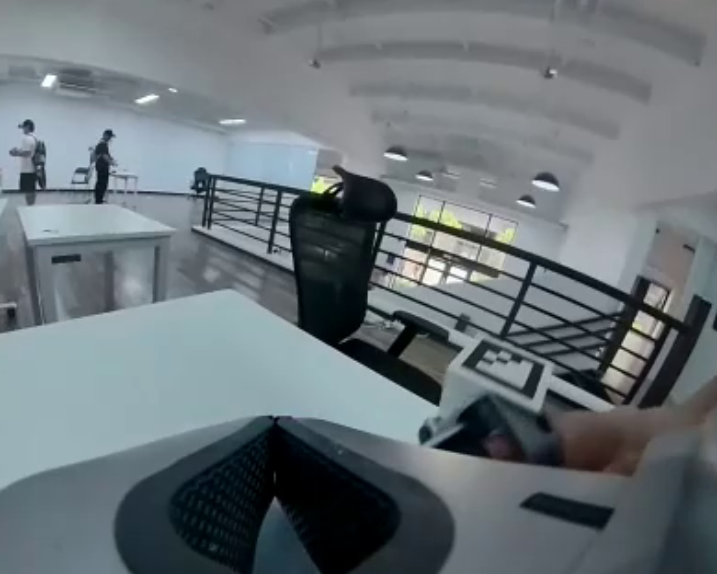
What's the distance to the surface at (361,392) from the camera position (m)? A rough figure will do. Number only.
0.46
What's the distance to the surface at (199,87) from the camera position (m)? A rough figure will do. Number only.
2.77
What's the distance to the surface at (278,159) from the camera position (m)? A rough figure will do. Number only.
4.84
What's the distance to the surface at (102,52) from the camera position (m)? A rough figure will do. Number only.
1.56
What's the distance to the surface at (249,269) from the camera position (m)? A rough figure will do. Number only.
3.03
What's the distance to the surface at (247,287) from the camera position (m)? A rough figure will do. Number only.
2.56
